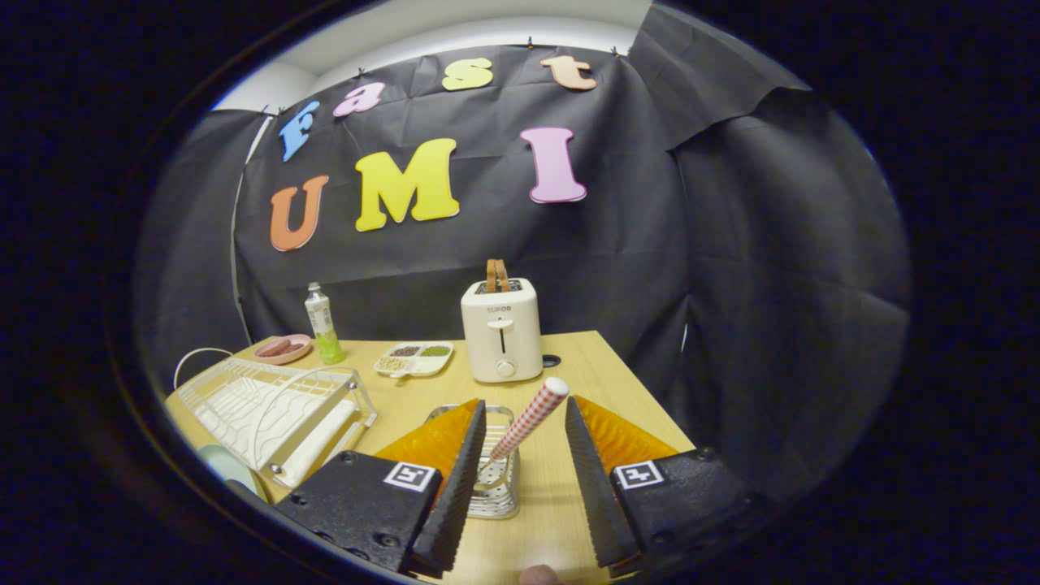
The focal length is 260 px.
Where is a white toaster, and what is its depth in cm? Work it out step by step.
Pixel: (500, 314)
Endpoints: (464, 334), (539, 326)
Size in the image = sqrt((539 - 464)^2 + (334 - 326)^2) = 75 px
Actual size ≈ 11.7 cm
Depth = focal length * actual size / size in the image = 260 * 11.7 / 75 = 40.6 cm
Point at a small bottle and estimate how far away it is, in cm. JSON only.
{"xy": [315, 303], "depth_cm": 44.8}
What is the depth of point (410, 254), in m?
0.69
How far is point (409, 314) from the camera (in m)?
0.72
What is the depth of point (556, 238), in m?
0.72
